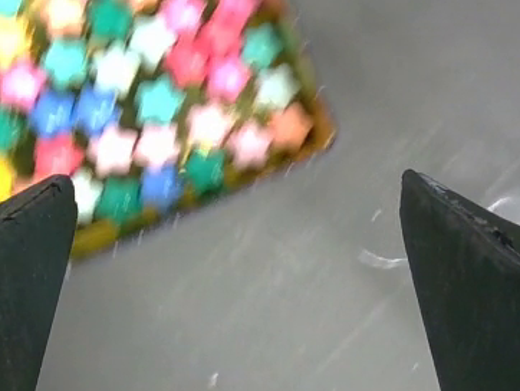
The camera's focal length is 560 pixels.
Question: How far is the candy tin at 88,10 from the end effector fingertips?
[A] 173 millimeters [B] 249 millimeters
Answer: A

